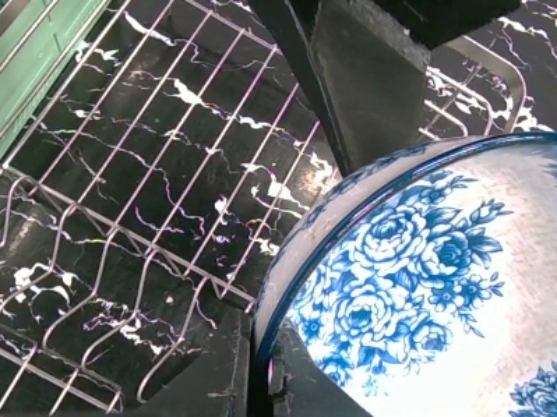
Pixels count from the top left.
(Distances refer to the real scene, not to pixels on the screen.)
How far off is pixel column 244, row 162 from pixel column 127, row 105? around 103 mm
Seen from the camera, which is farther off, pixel column 127, row 105 or pixel column 35, row 25? pixel column 127, row 105
How far is pixel column 454, row 293 from where the picture was taken? around 179 mm
